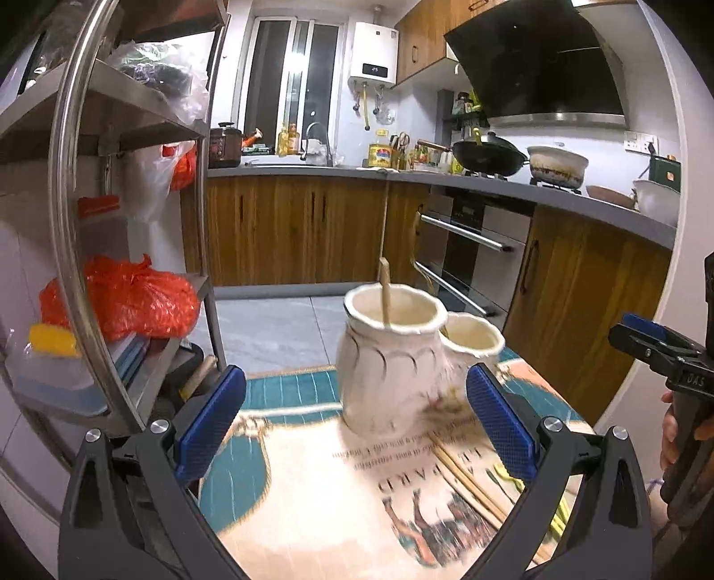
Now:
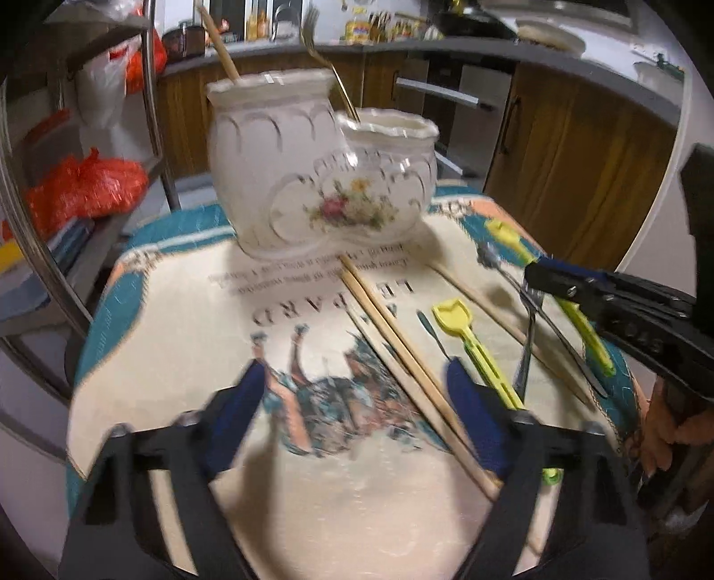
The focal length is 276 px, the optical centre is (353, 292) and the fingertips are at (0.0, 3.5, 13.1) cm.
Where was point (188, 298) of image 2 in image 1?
[317, 471]
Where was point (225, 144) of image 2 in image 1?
[370, 366]
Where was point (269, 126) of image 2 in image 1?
[409, 361]
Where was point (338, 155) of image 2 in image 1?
[442, 372]
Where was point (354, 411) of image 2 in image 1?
[460, 537]
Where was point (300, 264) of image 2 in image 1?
[401, 442]
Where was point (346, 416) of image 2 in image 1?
[456, 541]
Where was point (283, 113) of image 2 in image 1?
[419, 352]
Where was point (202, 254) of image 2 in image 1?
[314, 429]
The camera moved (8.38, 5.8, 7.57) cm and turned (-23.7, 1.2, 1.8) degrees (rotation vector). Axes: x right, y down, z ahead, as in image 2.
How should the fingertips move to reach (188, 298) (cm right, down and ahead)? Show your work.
Match in image 1: (317, 471)
Lens distortion: too large to triangulate
Depth by eye ≈ 17.0 cm
Right of the camera ≈ -11.7 cm
Down from the camera ≈ 0.4 cm
From the fingertips = (right, down, depth) - fingertips = (-11.7, 0.4, 17.0) - (0.0, 3.5, 13.1) = (-11.7, -3.1, 3.9) cm
Between the fingers? no
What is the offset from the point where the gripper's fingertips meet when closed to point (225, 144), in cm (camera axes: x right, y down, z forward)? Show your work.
Match in image 1: (370, 366)
Lens distortion: too large to triangulate
Depth by eye ≈ 13.2 cm
Right of the camera ≈ -7.5 cm
Down from the camera ≈ -8.7 cm
From the fingertips = (right, down, depth) - fingertips = (-7.5, -8.7, 13.2) - (0.0, 3.5, 13.1) = (-7.5, -12.2, 0.1) cm
Between the fingers? no
